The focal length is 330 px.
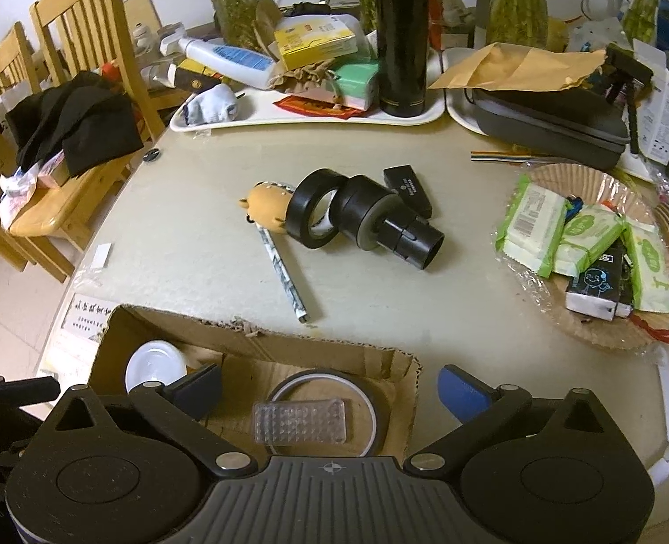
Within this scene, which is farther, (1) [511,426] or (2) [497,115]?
(2) [497,115]

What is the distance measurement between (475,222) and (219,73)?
1.524ft

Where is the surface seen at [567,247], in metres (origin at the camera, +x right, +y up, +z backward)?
(0.204, 0.024, -0.238)

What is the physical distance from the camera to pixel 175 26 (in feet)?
2.48

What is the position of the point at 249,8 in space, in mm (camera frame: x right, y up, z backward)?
(-144, 455, -423)

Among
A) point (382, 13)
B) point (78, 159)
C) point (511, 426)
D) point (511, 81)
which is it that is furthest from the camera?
point (78, 159)

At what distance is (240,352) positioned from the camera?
253 mm

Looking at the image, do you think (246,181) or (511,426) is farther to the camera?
(246,181)

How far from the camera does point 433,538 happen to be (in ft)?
0.12

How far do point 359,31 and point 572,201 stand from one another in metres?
0.35

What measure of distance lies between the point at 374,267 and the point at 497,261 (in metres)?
0.12

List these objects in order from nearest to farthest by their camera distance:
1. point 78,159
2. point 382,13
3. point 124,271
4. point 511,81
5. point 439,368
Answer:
point 439,368, point 511,81, point 382,13, point 124,271, point 78,159

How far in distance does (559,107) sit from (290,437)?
420mm

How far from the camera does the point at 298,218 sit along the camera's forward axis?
267mm

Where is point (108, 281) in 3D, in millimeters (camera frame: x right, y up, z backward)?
(-273, -8, -335)

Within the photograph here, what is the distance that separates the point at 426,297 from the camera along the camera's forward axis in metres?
0.28

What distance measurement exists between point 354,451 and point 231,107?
45.5 cm

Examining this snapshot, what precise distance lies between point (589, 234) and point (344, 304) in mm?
236

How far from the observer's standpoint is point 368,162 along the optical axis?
1.217 ft

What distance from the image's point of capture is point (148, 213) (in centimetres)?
38.4

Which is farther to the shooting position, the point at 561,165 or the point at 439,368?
the point at 561,165

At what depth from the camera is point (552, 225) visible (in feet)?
0.82

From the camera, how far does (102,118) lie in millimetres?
537
